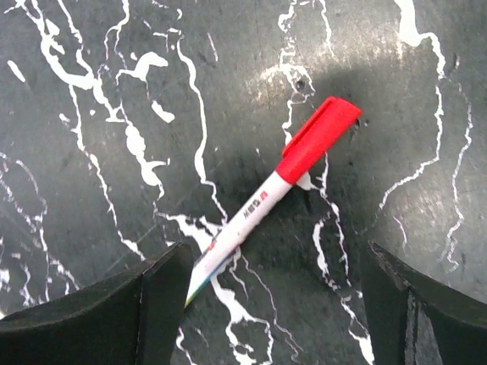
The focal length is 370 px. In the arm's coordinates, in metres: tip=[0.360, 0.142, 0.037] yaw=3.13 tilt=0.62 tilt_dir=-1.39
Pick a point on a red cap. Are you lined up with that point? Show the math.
Red cap: at (319, 139)
Spot straight below the gripper: (282, 231)
Error right in the picture ≈ 0.018 m
Error up in the picture ≈ 0.043 m
Picture right, in the arm's axes = (cos(yaw), sin(yaw)) = (cos(3.13), sin(3.13)) = (-1.000, 0.012)
Picture up, in the arm's axes = (-sin(yaw), cos(yaw)) = (-0.012, -1.000)
Move = error right * picture right + error up * picture up = 0.018 * (-1.000, 0.012) + 0.043 * (-0.012, -1.000) = (-0.019, -0.043) m
Target = tip + move = (0.360, 0.142) + (-0.019, -0.043) = (0.341, 0.099) m
Distance to move = sqrt((-0.019)^2 + (-0.043)^2) = 0.047 m
Lined up (within 0.02 m)? 0.047 >= 0.02, so no
